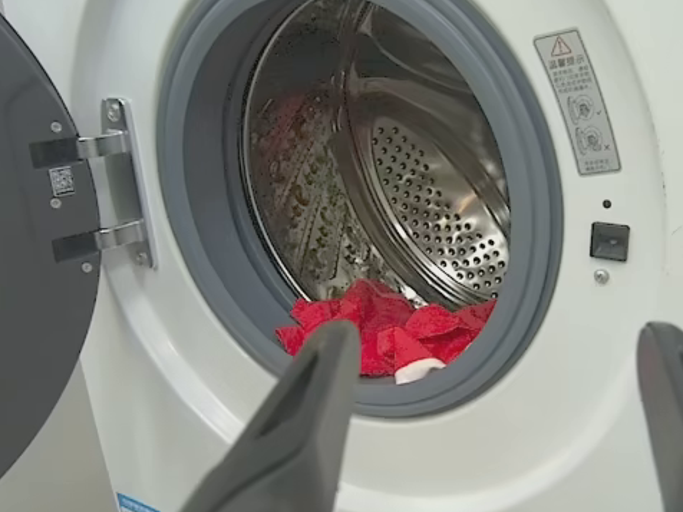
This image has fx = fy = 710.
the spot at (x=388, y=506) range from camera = 0.519 m.
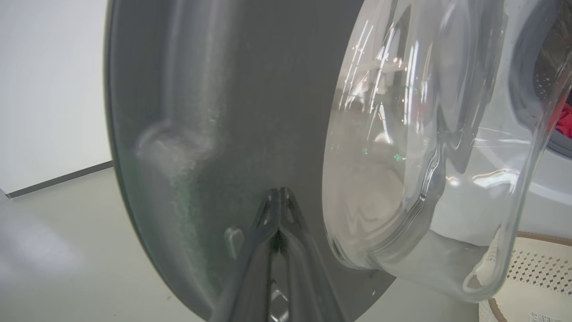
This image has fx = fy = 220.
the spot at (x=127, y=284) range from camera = 0.571 m.
